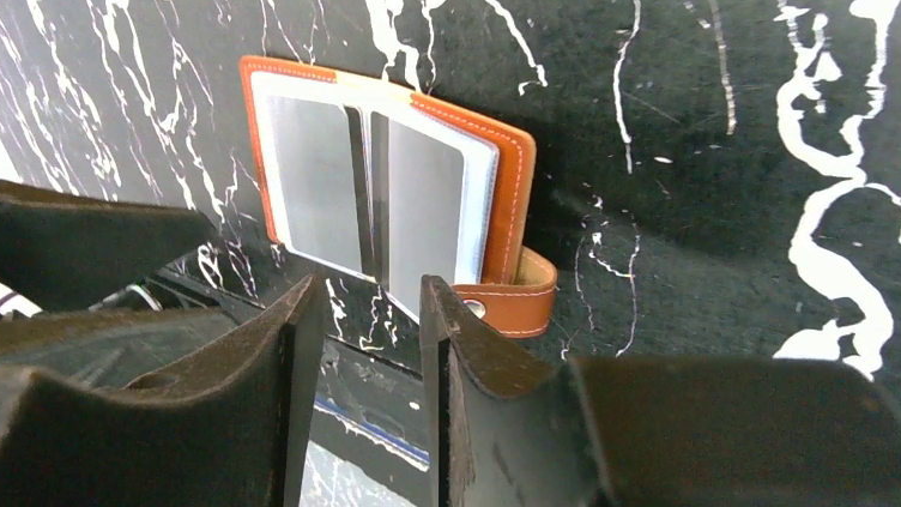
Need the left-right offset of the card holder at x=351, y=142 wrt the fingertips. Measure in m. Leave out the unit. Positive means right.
-0.010

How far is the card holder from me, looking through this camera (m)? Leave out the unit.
0.221

